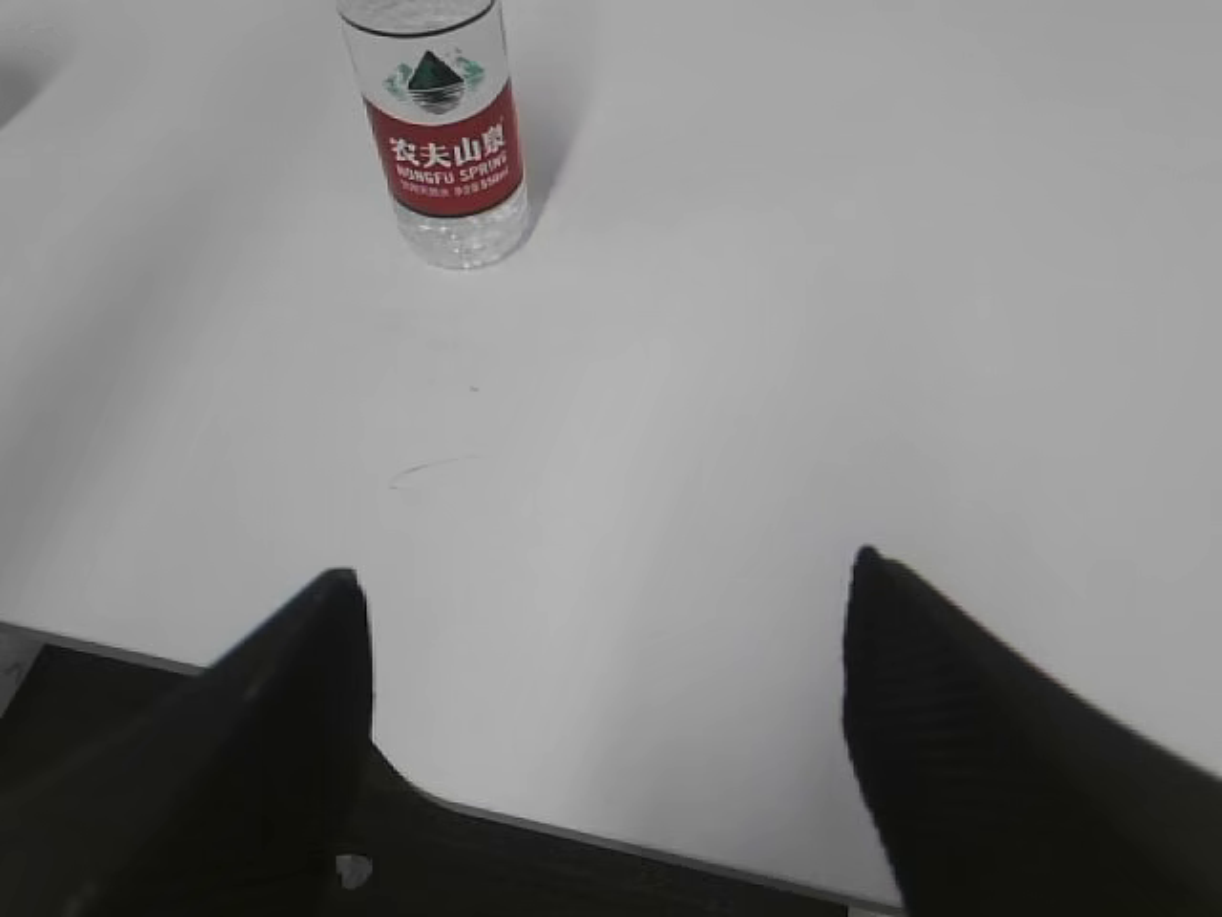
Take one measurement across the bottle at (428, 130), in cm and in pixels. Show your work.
True size: about 6.1 cm
Opposite edges: (375, 139), (518, 116)
Size in the image = sqrt((518 - 375)^2 + (139 - 116)^2) = 145 px
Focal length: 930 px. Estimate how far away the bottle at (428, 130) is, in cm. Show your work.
Depth = focal length * true size / size in the image = 930 * 6.1 / 145 = 39.1 cm
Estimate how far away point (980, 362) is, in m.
0.414
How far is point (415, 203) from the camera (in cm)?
41.5
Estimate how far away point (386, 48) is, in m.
0.351
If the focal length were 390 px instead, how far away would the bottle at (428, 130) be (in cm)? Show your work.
Depth = focal length * true size / size in the image = 390 * 6.1 / 145 = 16.4 cm
